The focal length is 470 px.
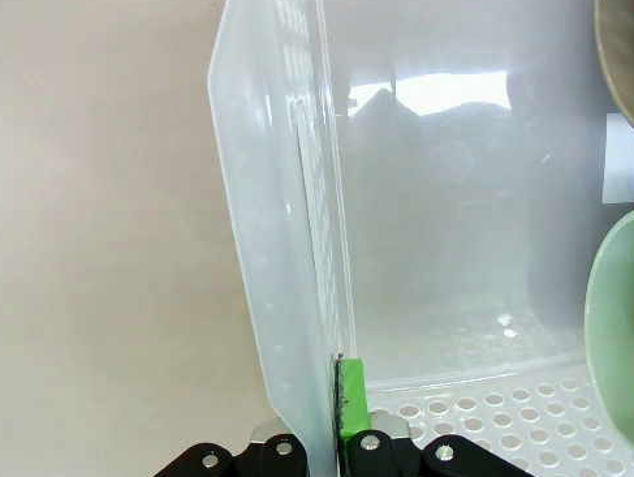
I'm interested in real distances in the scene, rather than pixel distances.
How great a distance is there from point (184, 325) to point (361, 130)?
0.388 feet

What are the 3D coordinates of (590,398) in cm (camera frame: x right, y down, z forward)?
(12.8, 7.4, 18.6)

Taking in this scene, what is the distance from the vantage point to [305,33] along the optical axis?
161mm

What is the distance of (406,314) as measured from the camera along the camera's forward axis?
0.678ft

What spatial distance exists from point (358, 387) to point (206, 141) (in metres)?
0.109

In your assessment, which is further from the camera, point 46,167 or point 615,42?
point 46,167

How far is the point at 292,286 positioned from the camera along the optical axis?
0.093m

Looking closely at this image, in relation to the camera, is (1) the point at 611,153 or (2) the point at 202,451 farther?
(1) the point at 611,153

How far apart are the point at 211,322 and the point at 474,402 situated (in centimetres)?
12.6

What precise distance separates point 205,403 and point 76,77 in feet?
0.552

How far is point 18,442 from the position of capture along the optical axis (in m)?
0.268

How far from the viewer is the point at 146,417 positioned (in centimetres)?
23.9

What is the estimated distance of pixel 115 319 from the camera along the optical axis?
0.215m

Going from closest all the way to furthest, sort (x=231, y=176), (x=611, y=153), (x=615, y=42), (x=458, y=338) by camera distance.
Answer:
1. (x=231, y=176)
2. (x=615, y=42)
3. (x=611, y=153)
4. (x=458, y=338)

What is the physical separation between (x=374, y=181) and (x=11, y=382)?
25.1cm

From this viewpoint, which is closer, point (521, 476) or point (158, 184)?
point (521, 476)

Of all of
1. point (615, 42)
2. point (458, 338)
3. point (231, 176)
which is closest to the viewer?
point (231, 176)

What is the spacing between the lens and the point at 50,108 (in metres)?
0.178

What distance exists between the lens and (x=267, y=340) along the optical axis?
94 millimetres

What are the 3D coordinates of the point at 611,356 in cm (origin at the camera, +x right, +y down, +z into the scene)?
(12.1, 4.8, 16.4)

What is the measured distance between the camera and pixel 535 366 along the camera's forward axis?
8.14 inches

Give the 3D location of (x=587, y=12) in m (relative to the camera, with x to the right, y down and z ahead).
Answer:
(0.114, -0.096, 0.160)

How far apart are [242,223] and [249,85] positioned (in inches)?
1.00
